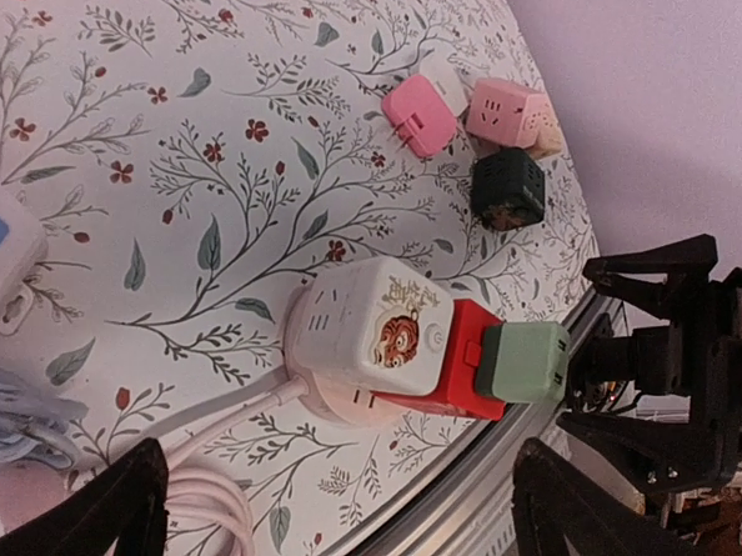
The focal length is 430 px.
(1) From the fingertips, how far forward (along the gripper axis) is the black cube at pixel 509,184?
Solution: Roughly 0.289 m ahead of the tips.
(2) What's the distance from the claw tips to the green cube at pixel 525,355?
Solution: approx 0.141 m
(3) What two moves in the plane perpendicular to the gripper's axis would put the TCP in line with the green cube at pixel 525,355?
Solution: You'd move 0.093 m to the right and 0.045 m down.
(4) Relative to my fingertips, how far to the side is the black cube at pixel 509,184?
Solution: About 0.150 m to the right, I think.
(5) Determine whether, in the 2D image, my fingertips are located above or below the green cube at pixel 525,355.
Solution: In the 2D image, the fingertips are below the green cube at pixel 525,355.
